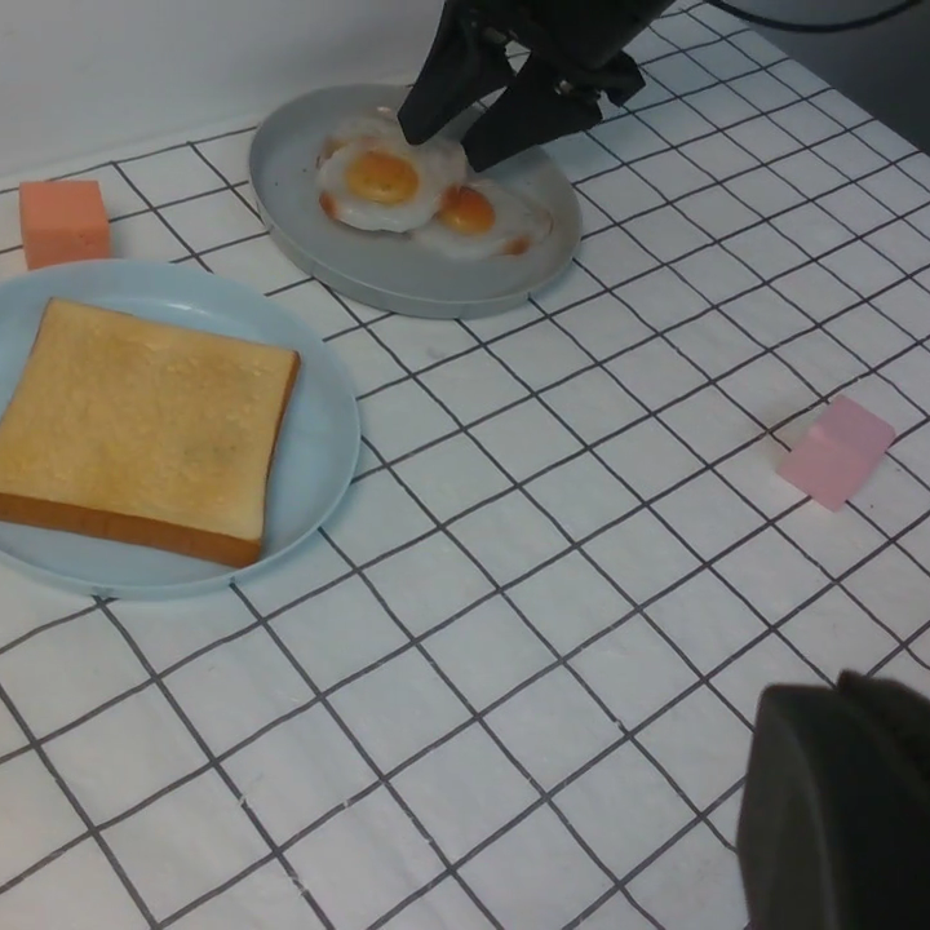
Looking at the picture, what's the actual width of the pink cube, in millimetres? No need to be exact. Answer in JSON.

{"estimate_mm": 35}

